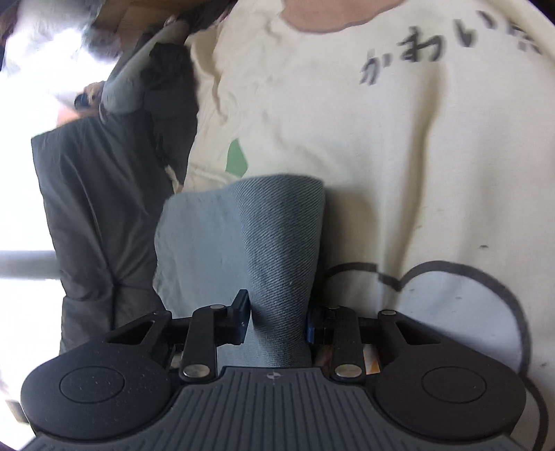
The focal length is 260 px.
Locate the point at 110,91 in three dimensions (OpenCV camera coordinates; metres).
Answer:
(-0.355, -0.307, 0.407)

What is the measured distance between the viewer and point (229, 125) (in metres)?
0.267

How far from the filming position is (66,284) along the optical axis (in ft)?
1.849

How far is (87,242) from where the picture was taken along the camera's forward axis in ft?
1.794

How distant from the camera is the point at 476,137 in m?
0.062

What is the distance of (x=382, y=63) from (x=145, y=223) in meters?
0.612

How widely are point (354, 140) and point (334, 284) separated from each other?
73 mm

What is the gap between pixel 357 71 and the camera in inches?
4.19

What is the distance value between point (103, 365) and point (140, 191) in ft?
1.942

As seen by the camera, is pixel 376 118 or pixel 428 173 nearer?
pixel 428 173

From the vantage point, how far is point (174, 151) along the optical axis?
427 millimetres

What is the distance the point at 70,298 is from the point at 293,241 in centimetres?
80.0

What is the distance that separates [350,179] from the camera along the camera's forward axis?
4.67 inches

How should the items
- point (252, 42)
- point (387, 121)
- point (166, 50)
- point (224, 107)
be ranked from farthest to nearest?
point (166, 50)
point (224, 107)
point (252, 42)
point (387, 121)

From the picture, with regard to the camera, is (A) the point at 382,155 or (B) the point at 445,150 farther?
(A) the point at 382,155

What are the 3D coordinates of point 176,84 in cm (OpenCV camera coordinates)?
(-16.0, -24.4, 34.8)

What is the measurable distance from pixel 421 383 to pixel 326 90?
14.4 cm

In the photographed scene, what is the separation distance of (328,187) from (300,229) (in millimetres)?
43

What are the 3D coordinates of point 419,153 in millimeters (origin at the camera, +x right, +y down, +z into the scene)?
(56, -31, 84)

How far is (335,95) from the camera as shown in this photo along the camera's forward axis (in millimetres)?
123

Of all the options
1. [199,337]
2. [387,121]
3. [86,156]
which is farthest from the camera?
[86,156]

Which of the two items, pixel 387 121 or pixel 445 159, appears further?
pixel 387 121

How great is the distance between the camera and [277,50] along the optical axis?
17.4cm
